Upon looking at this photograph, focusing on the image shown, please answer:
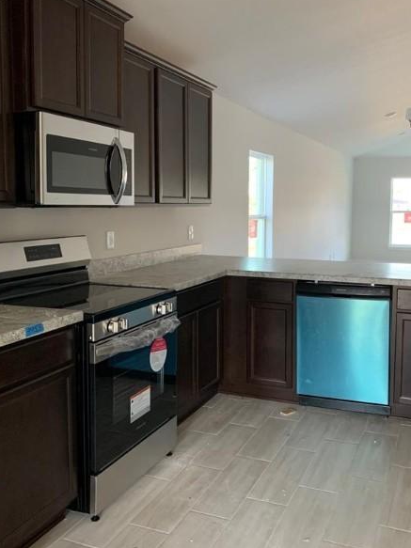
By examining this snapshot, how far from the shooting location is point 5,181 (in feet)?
7.13

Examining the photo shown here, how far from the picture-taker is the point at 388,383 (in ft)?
10.7

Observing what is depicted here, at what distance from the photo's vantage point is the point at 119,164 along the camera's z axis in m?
2.71

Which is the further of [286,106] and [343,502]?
[286,106]

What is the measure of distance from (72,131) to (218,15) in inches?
54.4

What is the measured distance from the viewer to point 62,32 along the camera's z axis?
2.27m

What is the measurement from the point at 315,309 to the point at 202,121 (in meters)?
1.63

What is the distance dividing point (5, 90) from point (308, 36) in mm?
2458

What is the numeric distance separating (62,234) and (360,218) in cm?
975

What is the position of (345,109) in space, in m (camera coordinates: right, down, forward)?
(1.81, -2.13, 6.51)

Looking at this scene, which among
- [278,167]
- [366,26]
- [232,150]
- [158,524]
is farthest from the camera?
[278,167]

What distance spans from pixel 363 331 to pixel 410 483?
3.22 ft

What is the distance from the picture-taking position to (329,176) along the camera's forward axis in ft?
30.3

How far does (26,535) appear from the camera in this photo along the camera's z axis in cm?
202

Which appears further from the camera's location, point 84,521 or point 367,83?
point 367,83

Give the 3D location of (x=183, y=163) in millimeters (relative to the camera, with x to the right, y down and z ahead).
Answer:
(-150, -775, 3588)

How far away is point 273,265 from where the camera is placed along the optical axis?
3.76 metres

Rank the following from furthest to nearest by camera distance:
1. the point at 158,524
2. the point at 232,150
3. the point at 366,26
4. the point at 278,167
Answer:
the point at 278,167
the point at 232,150
the point at 366,26
the point at 158,524

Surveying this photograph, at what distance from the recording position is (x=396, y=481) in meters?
2.56

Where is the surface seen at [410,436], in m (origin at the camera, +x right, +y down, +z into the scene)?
(1.21, 0.96, 3.06)

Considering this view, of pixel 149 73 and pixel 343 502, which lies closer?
pixel 343 502

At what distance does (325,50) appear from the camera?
4.11 meters

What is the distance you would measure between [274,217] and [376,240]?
19.7 ft
